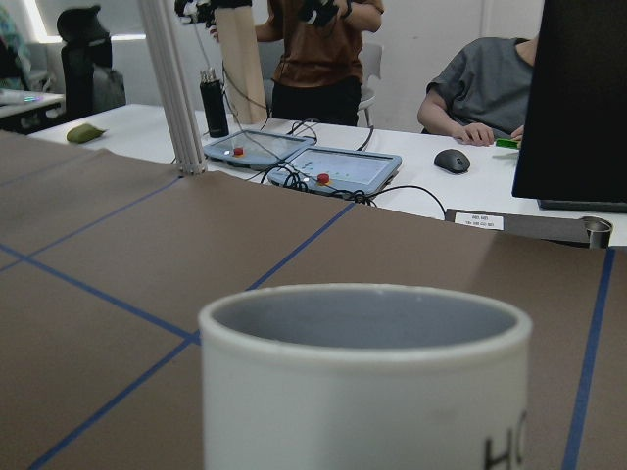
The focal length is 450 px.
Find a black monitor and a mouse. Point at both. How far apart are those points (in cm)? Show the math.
Black monitor: at (585, 98), depth ~ 62.2 cm
Mouse: at (451, 161), depth ~ 116.4 cm
Gap across the image ~ 2.2 cm
Depth gap = 116.4 - 62.2 = 54.2 cm
Total distance = sqrt(gap across the image**2 + depth gap**2) = sqrt(2.2**2 + 54.2**2) = 54.2 cm
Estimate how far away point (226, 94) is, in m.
1.67
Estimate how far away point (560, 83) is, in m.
0.62
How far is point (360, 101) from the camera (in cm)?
195.9
